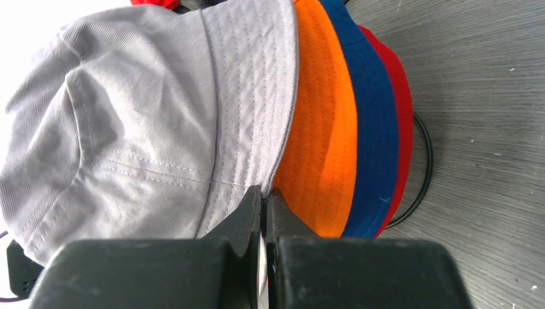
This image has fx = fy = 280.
distance the surface at (350, 88) to the surface at (520, 123) (millimetres) = 150
range to the surface at (67, 111) (millimetres) = 162
the surface at (361, 110) distance from lens (millimetres) = 156
the surface at (494, 151)/the surface at (101, 41) closer to camera = surface at (101, 41)
camera depth of the surface at (350, 88) (millimetres) = 138
farther one between the surface at (520, 123) and the surface at (274, 91) = surface at (520, 123)
est. distance the surface at (494, 151) to the surface at (274, 91) (millimetres) = 181
